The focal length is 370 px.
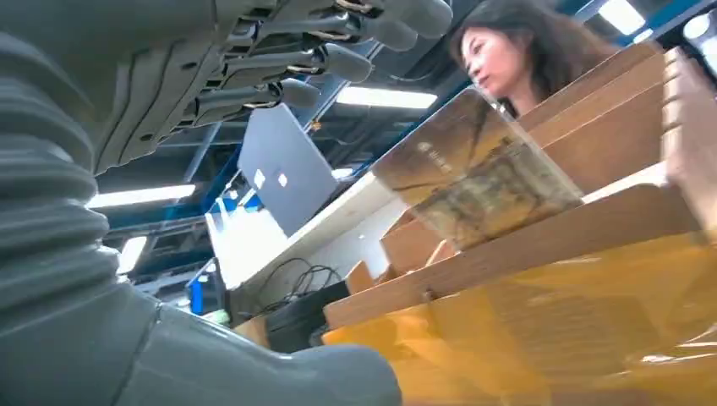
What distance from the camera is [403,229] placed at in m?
0.23

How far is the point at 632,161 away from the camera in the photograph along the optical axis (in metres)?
0.15

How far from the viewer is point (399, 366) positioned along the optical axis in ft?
0.55

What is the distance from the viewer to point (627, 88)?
18.3 cm

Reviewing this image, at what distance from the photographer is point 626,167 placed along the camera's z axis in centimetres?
15.4

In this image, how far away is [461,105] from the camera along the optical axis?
10.3 centimetres
